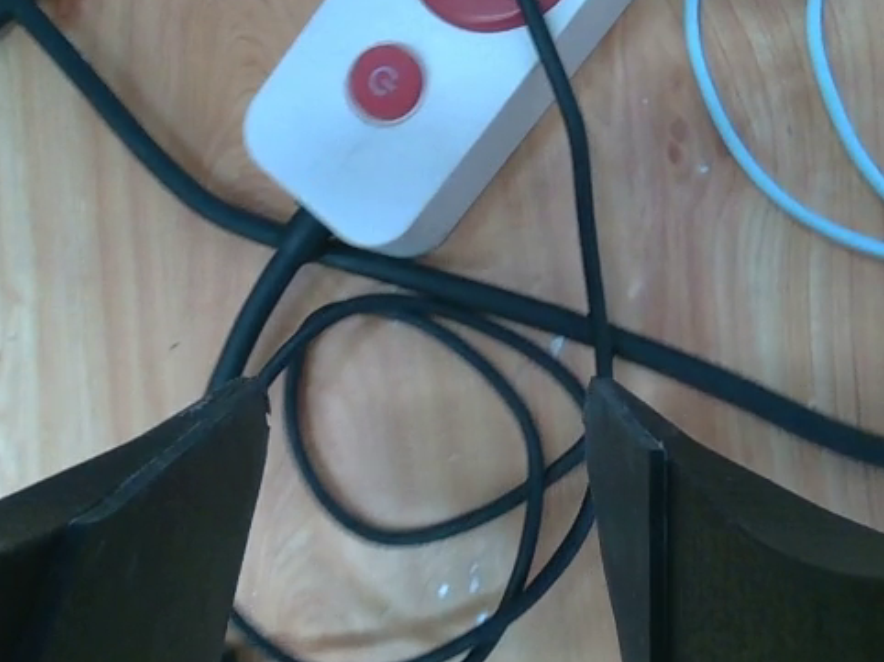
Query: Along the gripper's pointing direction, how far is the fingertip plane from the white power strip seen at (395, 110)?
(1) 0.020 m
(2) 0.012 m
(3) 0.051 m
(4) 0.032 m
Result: (3) 0.051 m
